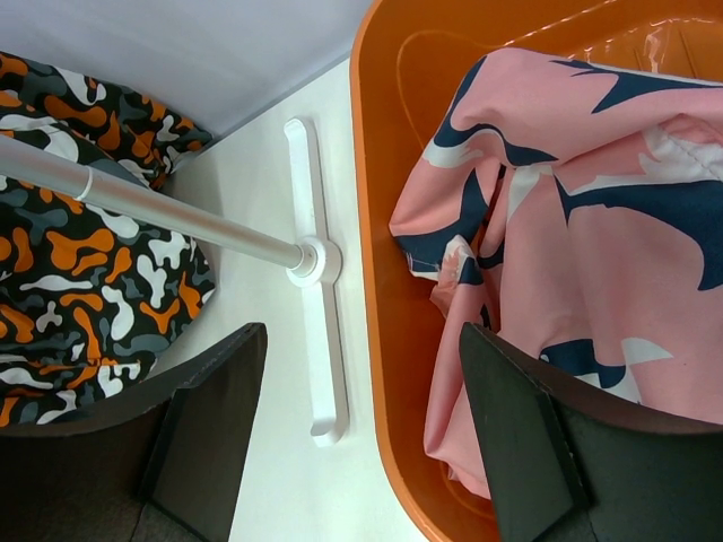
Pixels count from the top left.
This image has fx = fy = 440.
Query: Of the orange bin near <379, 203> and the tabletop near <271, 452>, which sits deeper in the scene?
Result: tabletop
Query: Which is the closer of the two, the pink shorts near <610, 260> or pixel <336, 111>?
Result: pink shorts near <610, 260>
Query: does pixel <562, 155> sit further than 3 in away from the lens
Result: yes
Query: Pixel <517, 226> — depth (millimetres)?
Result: 212
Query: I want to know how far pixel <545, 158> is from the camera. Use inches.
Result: 6.9
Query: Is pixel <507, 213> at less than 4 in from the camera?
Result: no
